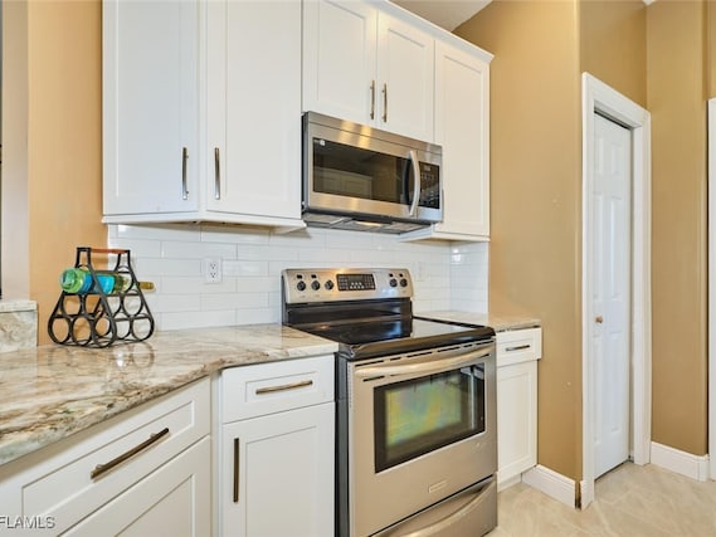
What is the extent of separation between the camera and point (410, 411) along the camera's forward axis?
1540 mm

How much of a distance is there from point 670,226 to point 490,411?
159cm

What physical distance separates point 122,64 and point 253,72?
0.49 m

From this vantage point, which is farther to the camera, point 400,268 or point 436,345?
point 400,268

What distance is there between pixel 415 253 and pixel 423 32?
1225 millimetres

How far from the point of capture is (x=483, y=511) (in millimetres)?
1698

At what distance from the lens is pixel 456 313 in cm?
236

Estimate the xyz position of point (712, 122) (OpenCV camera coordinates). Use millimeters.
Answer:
(1965, -807, 2108)

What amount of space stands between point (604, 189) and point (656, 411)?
1.38 meters

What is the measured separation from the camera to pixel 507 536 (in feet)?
5.54

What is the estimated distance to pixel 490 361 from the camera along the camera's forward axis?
69.6 inches

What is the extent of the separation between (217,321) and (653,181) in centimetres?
260

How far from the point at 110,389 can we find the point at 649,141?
293 cm

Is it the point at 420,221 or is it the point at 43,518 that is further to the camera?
the point at 420,221

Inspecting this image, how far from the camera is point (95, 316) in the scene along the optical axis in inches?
54.1

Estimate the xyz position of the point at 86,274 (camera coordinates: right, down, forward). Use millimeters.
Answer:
(-914, 21, 1353)

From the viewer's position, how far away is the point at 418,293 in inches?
97.8

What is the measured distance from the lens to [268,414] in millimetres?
1292

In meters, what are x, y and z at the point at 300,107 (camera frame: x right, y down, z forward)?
(-0.24, -0.69, 1.68)

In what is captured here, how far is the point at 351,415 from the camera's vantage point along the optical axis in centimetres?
137

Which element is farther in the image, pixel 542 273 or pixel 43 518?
pixel 542 273

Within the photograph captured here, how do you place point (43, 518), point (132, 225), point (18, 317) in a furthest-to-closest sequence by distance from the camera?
point (132, 225), point (18, 317), point (43, 518)

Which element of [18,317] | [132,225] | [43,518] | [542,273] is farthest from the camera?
[542,273]
